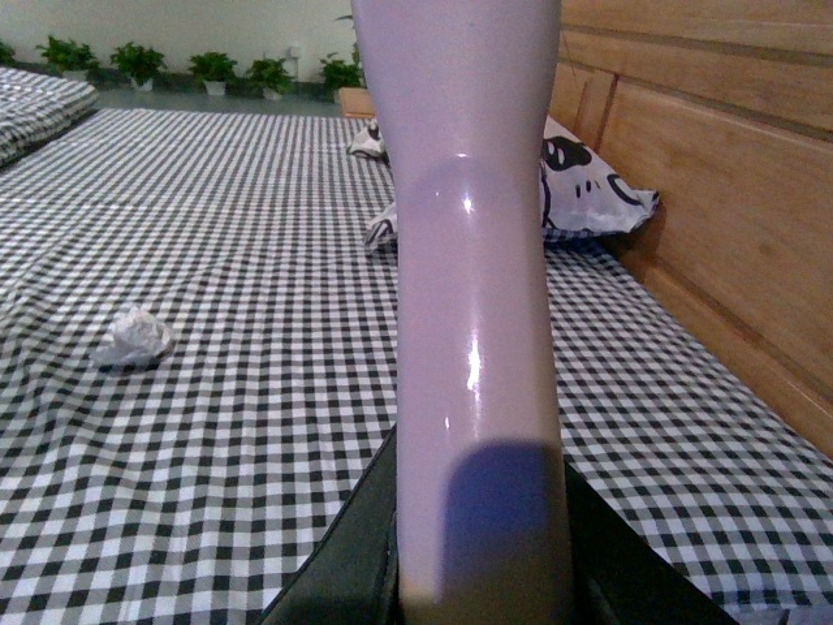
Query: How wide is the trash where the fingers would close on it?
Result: 0.050 meters
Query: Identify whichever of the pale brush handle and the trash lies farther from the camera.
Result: the trash
